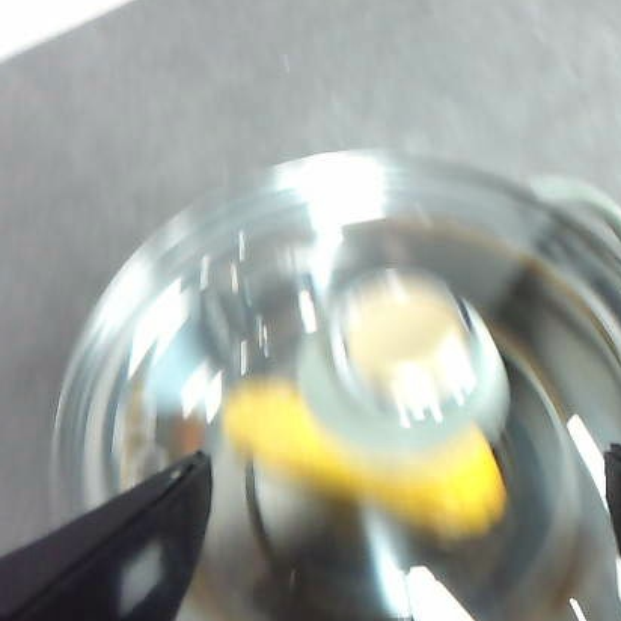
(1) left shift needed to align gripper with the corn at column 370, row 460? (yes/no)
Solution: Yes.
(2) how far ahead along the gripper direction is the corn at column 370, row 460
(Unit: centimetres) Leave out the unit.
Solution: 8.4
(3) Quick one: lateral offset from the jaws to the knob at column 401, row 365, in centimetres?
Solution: left 0.2
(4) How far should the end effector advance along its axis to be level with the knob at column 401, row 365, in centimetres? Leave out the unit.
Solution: 8.0
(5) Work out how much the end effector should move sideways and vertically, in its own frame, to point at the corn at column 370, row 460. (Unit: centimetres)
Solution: left 1.3, then down 4.8
